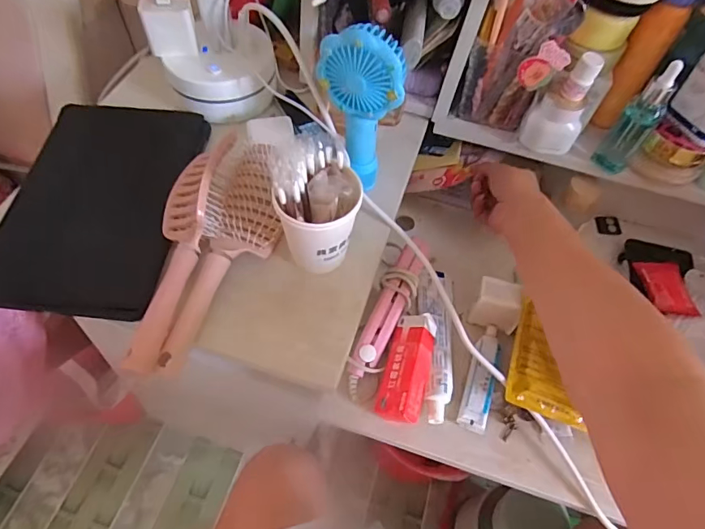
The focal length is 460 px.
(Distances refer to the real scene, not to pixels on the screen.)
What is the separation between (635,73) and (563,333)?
34.0 centimetres

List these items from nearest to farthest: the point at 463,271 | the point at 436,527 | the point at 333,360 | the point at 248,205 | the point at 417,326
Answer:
the point at 333,360 → the point at 248,205 → the point at 417,326 → the point at 463,271 → the point at 436,527

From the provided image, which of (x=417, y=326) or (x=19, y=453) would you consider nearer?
(x=417, y=326)

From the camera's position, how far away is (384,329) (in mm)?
480

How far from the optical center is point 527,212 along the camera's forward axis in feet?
1.425

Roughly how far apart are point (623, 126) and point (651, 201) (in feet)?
0.627

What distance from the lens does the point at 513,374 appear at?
44.9 cm

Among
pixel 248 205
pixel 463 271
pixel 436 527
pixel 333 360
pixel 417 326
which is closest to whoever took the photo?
pixel 333 360

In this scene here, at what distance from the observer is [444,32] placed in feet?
1.547

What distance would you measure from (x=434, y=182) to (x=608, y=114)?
0.708ft

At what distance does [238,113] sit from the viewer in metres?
0.517

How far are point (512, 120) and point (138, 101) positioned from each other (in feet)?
1.466

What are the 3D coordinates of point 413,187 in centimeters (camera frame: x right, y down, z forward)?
(7.6, -9.6, 57.4)

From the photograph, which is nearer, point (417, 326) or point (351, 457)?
point (417, 326)

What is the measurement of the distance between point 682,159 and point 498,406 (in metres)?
0.329

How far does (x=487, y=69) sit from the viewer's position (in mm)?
498

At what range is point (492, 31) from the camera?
459mm

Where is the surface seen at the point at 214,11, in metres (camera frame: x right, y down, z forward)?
(-0.149, -0.272, 0.496)

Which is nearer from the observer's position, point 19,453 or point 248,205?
point 248,205

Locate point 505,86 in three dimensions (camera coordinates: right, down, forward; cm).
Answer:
(16.9, -19.7, 50.9)

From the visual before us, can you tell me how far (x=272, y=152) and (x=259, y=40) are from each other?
0.738ft

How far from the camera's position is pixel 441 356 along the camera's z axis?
47.8 cm

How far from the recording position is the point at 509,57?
0.479 metres
